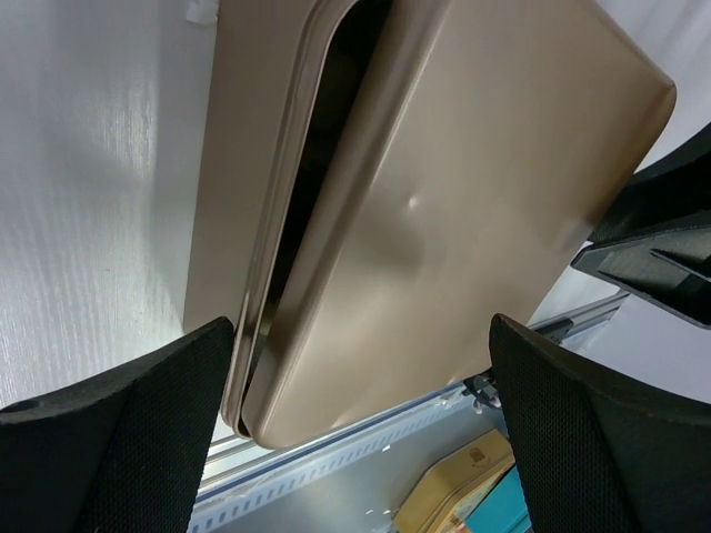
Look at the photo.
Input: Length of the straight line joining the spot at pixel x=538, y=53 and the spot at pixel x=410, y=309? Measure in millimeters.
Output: About 92 mm
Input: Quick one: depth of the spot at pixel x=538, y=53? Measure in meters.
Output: About 0.120 m
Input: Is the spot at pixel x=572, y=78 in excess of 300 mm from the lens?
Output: No
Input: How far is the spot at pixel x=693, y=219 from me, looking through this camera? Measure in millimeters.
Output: About 202 mm
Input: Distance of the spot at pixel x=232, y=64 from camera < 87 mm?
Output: No
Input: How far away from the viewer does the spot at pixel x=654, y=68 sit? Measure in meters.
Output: About 0.171 m
